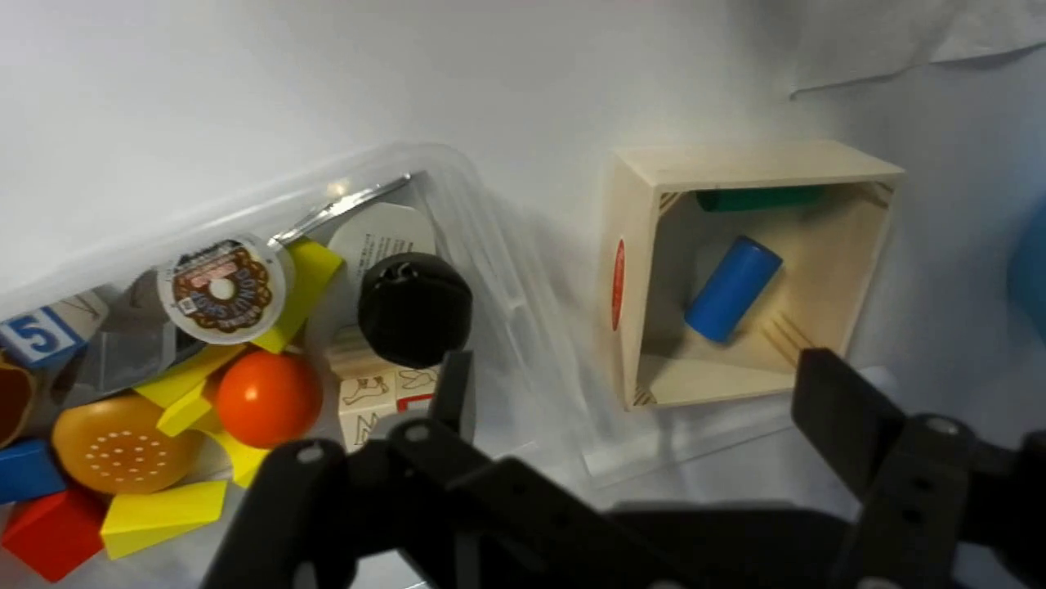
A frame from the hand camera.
- From this photo, how wide is the box located at (717,375)? A rough figure will do.
- 146 millimeters
- the orange ball, width
A rough figure will do.
- 51 millimeters
- How far is the orange ball located at (270,393) from the box located at (717,375)? A rough figure will do.
- 255 millimeters
